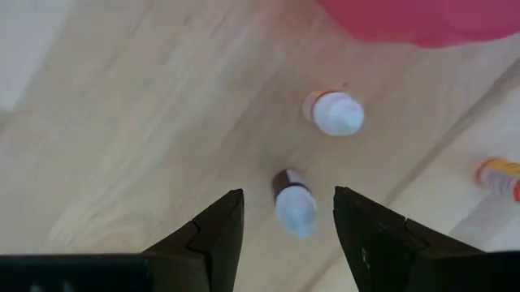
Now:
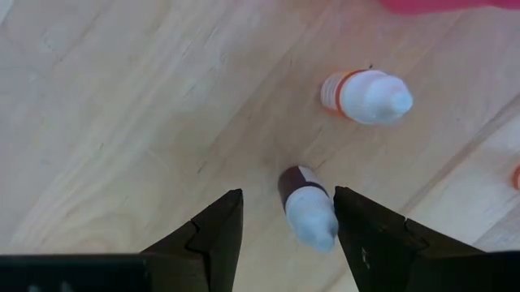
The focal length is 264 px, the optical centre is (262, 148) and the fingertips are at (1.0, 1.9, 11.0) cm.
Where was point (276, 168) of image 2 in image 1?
[269, 171]
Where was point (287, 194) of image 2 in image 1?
[276, 193]
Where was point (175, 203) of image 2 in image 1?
[183, 203]
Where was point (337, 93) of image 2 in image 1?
[311, 110]
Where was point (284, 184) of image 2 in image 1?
[275, 184]
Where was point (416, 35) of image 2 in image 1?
[381, 59]
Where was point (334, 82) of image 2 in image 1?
[310, 100]
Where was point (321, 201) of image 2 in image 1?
[306, 199]
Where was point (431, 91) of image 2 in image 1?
[395, 106]
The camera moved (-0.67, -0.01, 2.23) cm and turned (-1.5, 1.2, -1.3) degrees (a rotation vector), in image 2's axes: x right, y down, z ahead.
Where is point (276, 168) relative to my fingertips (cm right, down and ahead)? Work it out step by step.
Match in image 1: (269, 171)
Lens distortion: small
Corrected for the turn = (269, 171) rotated by (1.5, -1.2, 1.3) degrees = (263, 164)
Disparity in x = 263 - 276 = -13 px
Pixels from centre = 263 - 262 = 1 px
Depth = (focal length · move right - pixels from centre · move ahead) / disparity = (264 · (-0.67) - 1 · 2.23) / (-13) = (-176.88 - 2.23) / (-13) = -179.11 / (-13) = 13.8 cm
Right of the camera = (x - centre x) · depth / focal length = (276 - 262) · 13.8 / 264 = 0.7 cm
Down from the camera = (y - centre y) · depth / focal length = (168 - 148) · 13.8 / 264 = 1.0 cm
Offset = (right, down, depth) - fingertips = (0.7, 1.0, 13.8) - (1.0, 1.9, 11.0) = (-0.3, -0.9, 2.8) cm
Between the fingers? no
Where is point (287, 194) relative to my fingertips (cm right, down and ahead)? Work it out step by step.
Match in image 1: (276, 193)
Lens distortion: small
Corrected for the turn = (276, 193) rotated by (1.5, -1.2, 1.3) degrees = (269, 186)
Disparity in x = 269 - 287 = -18 px
Pixels from centre = 269 - 262 = 7 px
Depth = (focal length · move right - pixels from centre · move ahead) / disparity = (264 · (-0.67) - 7 · 2.23) / (-18) = (-176.88 - 15.61) / (-18) = -192.49 / (-18) = 10.7 cm
Right of the camera = (x - centre x) · depth / focal length = (287 - 262) · 10.7 / 264 = 1.0 cm
Down from the camera = (y - centre y) · depth / focal length = (194 - 148) · 10.7 / 264 = 1.9 cm
Offset = (right, down, depth) - fingertips = (1.0, 1.9, 10.7) - (1.0, 1.9, 11.0) = (0.0, 0.0, -0.3) cm
Between the fingers? yes
